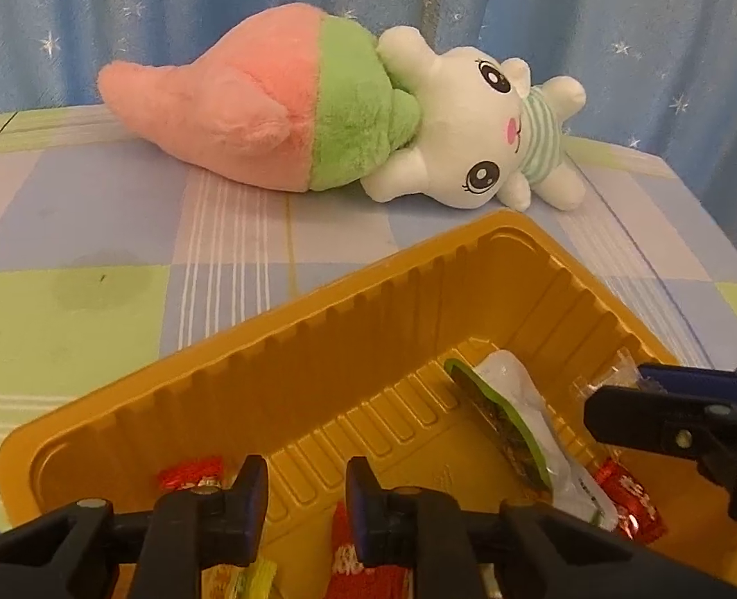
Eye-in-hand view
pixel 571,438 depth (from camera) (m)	0.26
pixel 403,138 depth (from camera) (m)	0.34
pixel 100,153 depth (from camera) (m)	0.39
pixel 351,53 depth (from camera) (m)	0.31
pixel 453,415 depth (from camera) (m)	0.26
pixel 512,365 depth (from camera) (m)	0.27
